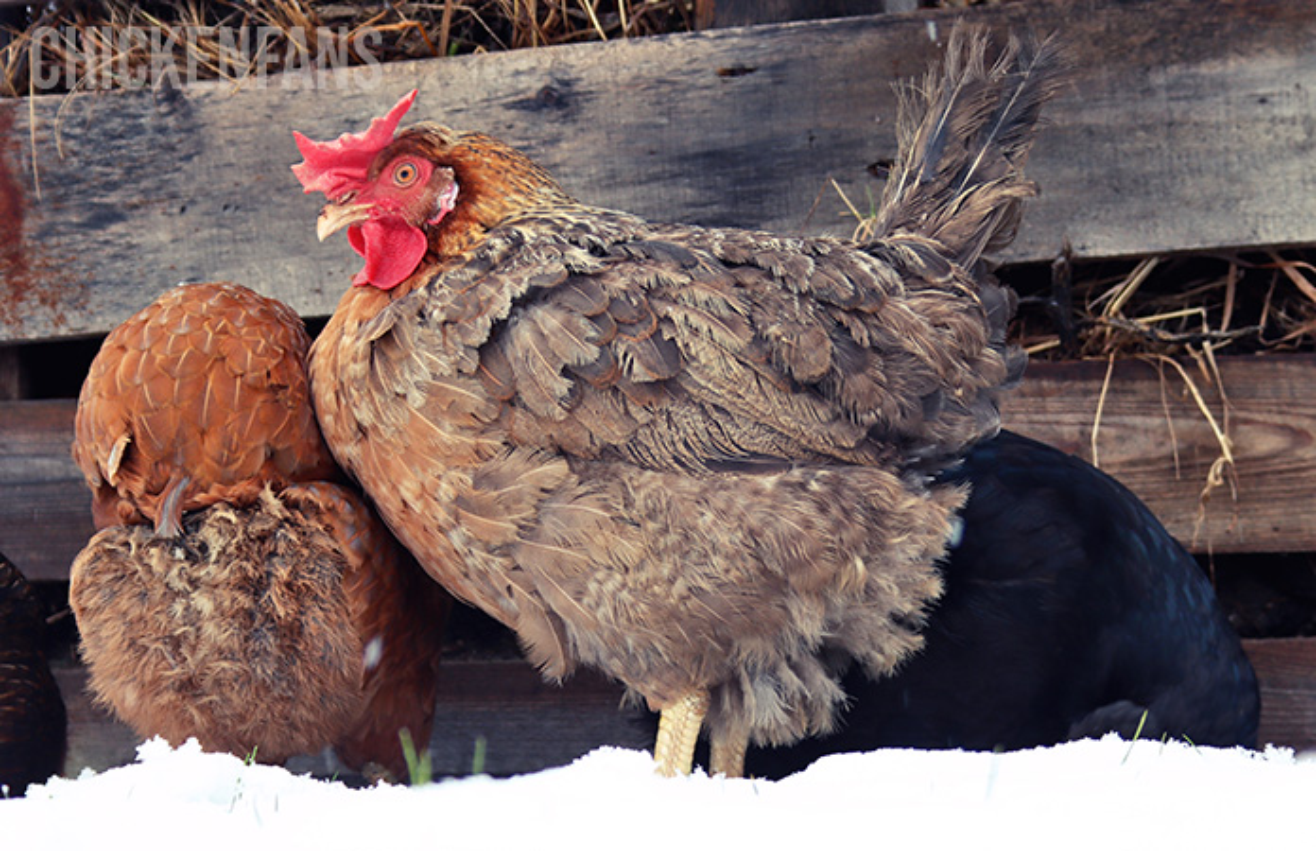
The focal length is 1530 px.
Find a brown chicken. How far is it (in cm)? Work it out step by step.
Pixel: (675, 401)
Edges: (318, 401), (993, 401)
Span in pixels = 993 - 318 = 675 px
Physical span ≈ 29.7 cm
Distance from the camera = focal length · physical span / span in pixels = 1530 · 29.7 / 675 = 67.3 cm
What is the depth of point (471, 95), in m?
0.872
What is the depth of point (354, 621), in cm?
71.0
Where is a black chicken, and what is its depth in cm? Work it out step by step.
Pixel: (1054, 626)
Edges: (747, 759), (1209, 589)
Span in pixels = √((1209 - 747)² + (759 - 589)²) = 492 px
Physical span ≈ 24.2 cm
Distance from the camera = focal length · physical span / span in pixels = 1530 · 24.2 / 492 = 75.3 cm
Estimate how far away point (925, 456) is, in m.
0.698
